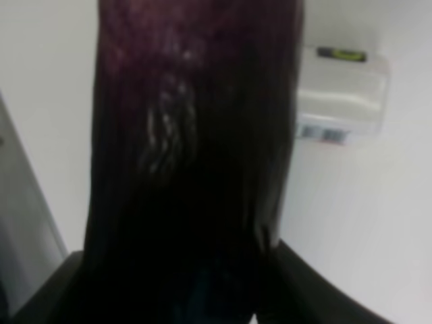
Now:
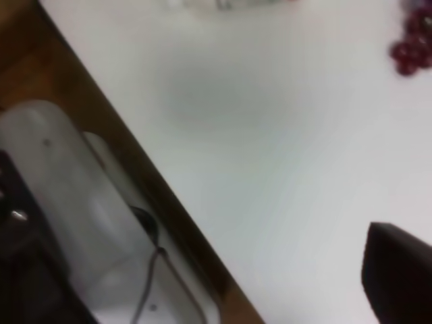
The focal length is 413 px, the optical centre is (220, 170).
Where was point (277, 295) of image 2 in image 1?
out of view
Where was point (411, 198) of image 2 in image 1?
out of view
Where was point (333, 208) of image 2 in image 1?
out of view
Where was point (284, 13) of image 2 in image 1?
[333, 157]
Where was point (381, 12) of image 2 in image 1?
out of view
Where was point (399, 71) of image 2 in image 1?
out of view
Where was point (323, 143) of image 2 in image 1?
out of view
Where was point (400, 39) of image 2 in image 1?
out of view
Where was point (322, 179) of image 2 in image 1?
out of view
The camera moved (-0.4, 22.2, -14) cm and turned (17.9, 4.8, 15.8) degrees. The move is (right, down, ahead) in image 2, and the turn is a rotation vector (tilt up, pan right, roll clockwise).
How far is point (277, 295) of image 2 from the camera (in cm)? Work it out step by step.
In image 1: out of view, so can't triangulate
Depth ≈ 37.5 cm
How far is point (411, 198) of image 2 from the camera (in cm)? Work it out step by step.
In image 1: out of view, so can't triangulate
Depth ≈ 37.9 cm
